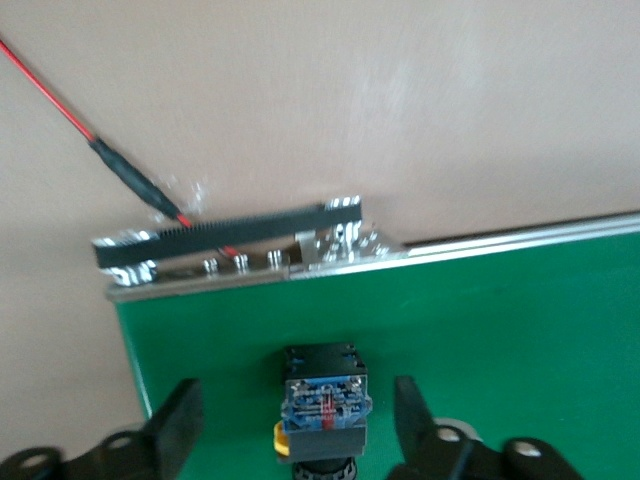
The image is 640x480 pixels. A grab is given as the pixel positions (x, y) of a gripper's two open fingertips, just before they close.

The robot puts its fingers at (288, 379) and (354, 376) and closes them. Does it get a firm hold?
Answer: No

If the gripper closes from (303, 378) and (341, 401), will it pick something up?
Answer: No

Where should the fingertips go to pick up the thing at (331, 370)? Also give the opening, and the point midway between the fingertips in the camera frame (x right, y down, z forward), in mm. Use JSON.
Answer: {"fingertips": [[250, 400], [385, 390]], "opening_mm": 62, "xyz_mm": [-2, 69, 177]}

